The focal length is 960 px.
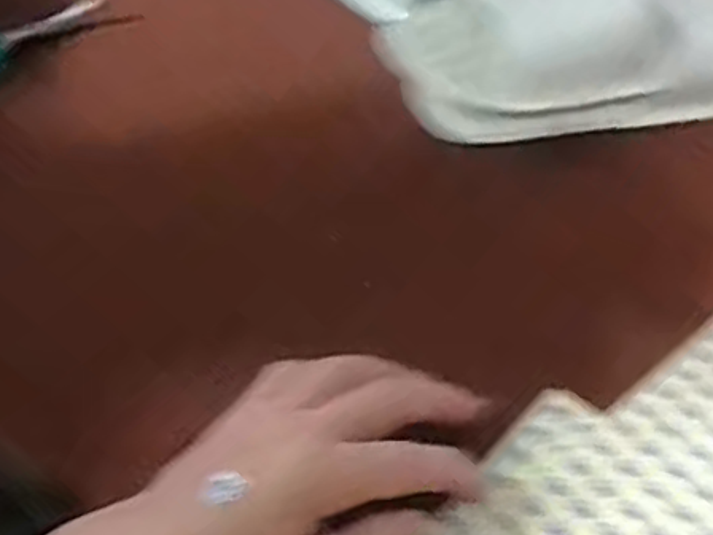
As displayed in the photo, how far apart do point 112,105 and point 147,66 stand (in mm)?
35

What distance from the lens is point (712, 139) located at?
20.42 inches

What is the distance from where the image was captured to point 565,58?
488 millimetres

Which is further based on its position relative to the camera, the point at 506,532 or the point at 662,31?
the point at 662,31

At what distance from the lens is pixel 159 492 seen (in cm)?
34.1

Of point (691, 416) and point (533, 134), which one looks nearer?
point (691, 416)

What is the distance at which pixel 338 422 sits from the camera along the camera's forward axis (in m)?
0.351

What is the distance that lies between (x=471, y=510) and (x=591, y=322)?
0.541 ft

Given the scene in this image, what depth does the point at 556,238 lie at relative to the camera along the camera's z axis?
0.505 m

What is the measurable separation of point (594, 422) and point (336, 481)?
0.117m

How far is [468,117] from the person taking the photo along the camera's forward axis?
49.6cm

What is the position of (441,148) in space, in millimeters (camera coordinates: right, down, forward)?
(45, -61, 506)

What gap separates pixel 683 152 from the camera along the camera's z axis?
0.514 meters

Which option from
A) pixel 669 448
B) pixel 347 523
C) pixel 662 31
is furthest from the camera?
pixel 662 31

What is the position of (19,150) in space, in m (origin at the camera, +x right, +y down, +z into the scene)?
(-0.208, -0.071, 0.630)

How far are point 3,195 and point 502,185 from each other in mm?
328

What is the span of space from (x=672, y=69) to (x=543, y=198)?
3.66 inches

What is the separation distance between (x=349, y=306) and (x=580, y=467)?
0.556 ft

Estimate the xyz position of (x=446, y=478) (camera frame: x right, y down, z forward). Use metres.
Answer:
(0.034, 0.081, 0.362)

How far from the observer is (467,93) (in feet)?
1.612

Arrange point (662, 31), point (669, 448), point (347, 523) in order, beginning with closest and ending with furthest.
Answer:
point (347, 523)
point (669, 448)
point (662, 31)

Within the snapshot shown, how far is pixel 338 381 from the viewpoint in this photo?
36.5 cm
